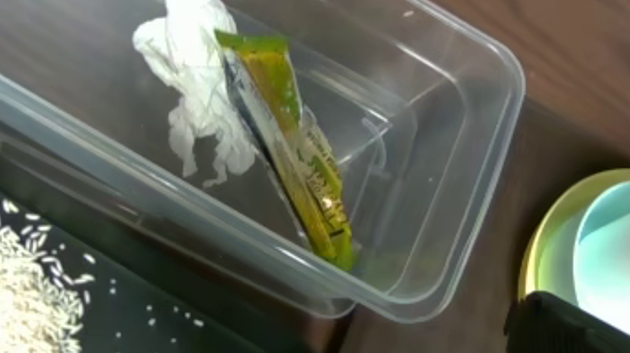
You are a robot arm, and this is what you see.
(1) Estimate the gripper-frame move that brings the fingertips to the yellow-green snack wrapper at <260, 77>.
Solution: 1.2 centimeters right, 4.4 centimeters down and 21.4 centimeters forward
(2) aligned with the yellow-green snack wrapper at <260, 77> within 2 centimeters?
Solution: no
